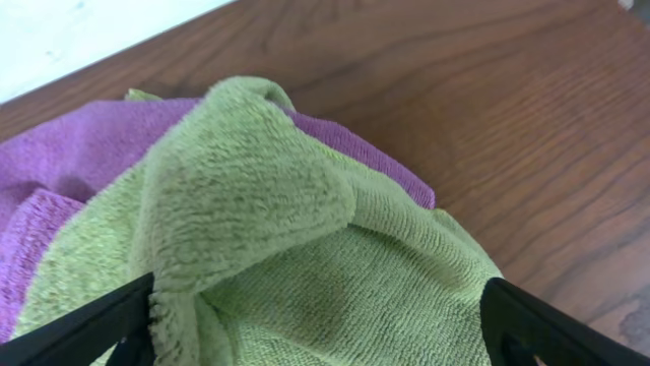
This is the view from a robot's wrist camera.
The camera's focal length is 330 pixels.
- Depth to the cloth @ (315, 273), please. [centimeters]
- 12.8 cm
